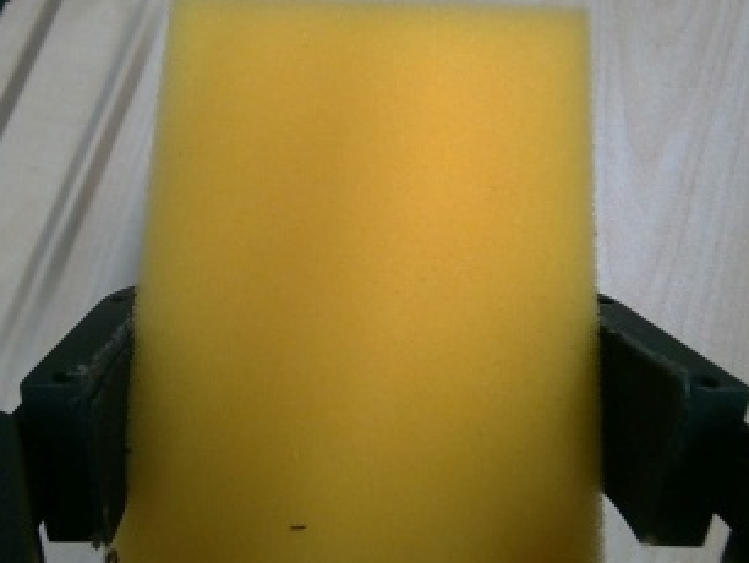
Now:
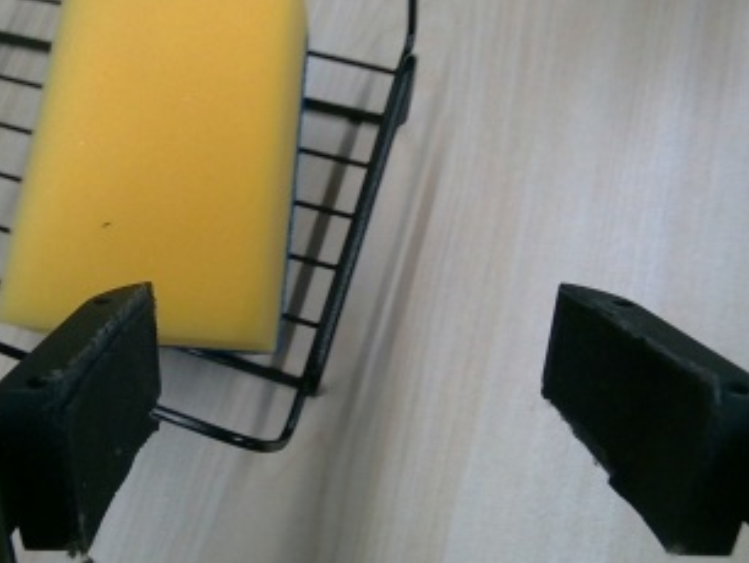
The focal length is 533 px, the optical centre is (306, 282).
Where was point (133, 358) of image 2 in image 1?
on the gripper
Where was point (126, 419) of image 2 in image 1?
on the gripper
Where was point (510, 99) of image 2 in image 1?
out of view
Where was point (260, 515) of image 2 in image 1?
out of view
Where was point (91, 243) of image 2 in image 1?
out of view
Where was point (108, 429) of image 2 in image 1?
on the gripper
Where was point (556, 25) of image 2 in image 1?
out of view
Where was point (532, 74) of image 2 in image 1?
out of view
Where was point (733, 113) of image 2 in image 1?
out of view
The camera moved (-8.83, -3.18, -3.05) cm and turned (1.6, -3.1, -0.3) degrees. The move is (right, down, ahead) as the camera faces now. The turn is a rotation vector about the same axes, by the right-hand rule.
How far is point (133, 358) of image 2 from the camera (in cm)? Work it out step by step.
Match in image 1: it moves with the camera, so can't triangulate
Estimated depth ≈ 8.4 cm
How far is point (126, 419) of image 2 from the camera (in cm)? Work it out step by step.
Match in image 1: it moves with the camera, so can't triangulate
Estimated depth ≈ 8.1 cm
